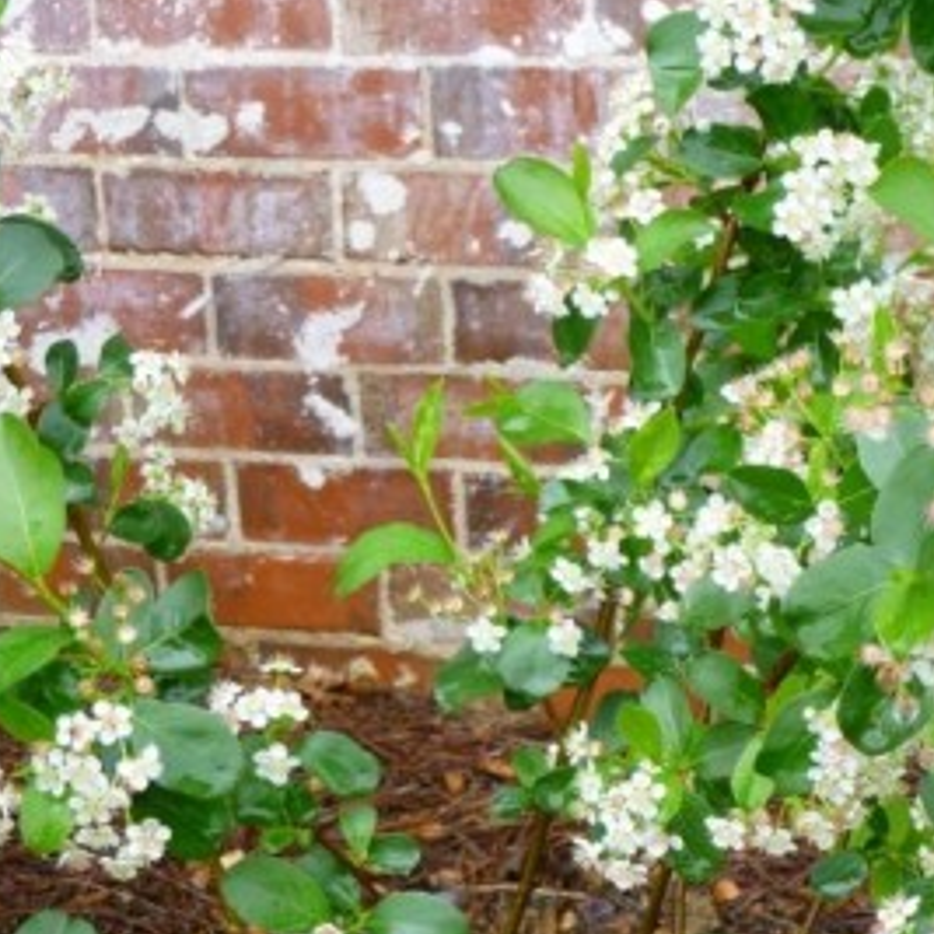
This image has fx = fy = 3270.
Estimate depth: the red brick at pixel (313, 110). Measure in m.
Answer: 2.65 m
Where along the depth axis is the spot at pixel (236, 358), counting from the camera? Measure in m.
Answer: 2.77 m
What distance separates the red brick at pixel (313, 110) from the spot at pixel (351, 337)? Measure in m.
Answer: 0.20 m
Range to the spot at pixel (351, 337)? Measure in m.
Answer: 2.74 m
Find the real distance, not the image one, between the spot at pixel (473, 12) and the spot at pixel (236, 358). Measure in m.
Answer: 0.38 m
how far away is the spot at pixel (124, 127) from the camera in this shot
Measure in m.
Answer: 2.69 m
